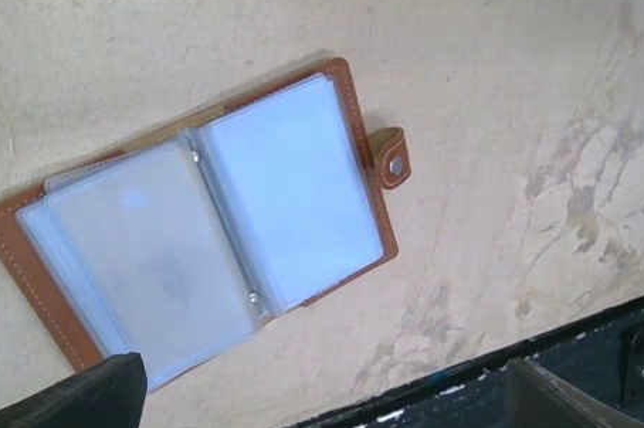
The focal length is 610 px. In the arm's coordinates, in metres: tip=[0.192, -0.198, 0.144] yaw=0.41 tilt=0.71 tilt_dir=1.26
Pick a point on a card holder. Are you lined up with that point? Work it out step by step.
Card holder: pixel (250, 184)
Spot straight below the gripper: (182, 242)
Error right in the picture ≈ 0.030 m
Error up in the picture ≈ 0.022 m
Picture right, in the arm's axes = (cos(yaw), sin(yaw)) = (cos(0.41), sin(0.41)) = (0.917, 0.399)
Picture up, in the arm's axes = (-sin(yaw), cos(yaw)) = (-0.399, 0.917)
Move = error right · picture right + error up · picture up = 0.030 · (0.917, 0.399) + 0.022 · (-0.399, 0.917) = (0.019, 0.032) m
New position = tip + move = (0.192, -0.198) + (0.019, 0.032) = (0.211, -0.166) m
Distance to move = √(0.019² + 0.032²) = 0.037 m
Lined up (within 0.02 m)? 0.037 ≥ 0.02, so no
